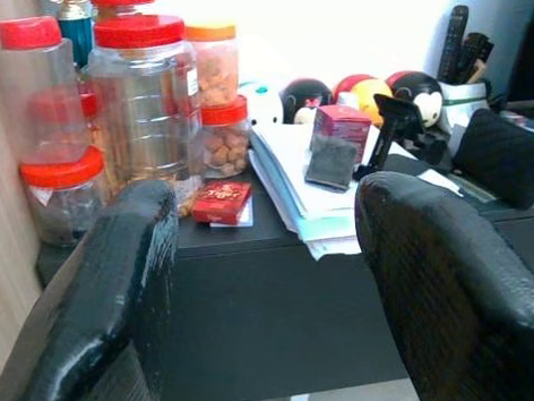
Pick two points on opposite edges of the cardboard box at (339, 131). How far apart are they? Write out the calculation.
Physical size: about 7.6 cm
Opposite edges: (315, 126), (366, 138)
Size in the image = sqrt((366 - 315)^2 + (138 - 126)^2) = 52 px
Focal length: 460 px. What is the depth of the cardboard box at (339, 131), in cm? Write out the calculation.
Depth = focal length * physical size / size in the image = 460 * 7.6 / 52 = 67.2 cm
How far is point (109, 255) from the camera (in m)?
0.064
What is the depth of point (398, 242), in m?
0.078
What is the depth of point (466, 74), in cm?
91.1
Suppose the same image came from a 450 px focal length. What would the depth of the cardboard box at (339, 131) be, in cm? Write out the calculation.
Depth = focal length * physical size / size in the image = 450 * 7.6 / 52 = 65.8 cm
